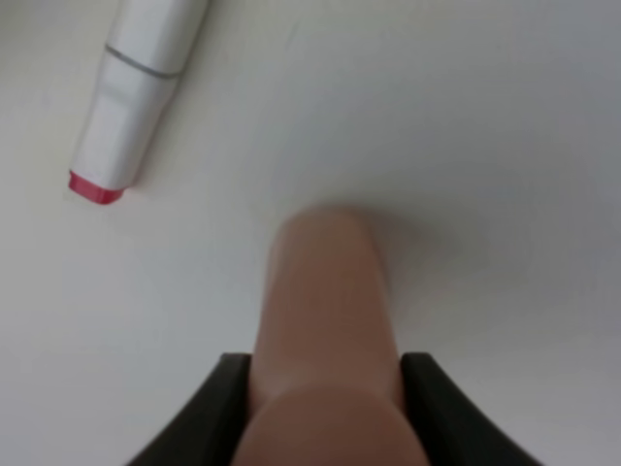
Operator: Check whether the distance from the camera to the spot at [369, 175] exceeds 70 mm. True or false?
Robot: True.
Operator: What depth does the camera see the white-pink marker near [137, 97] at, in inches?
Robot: ~5.4 in.
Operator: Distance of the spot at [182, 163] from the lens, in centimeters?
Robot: ~15.5 cm.
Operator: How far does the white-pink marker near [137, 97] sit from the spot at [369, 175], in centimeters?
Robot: ~5.9 cm.
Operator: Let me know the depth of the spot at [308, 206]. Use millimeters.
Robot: ~155 mm.
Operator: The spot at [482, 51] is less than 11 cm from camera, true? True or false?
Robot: False.
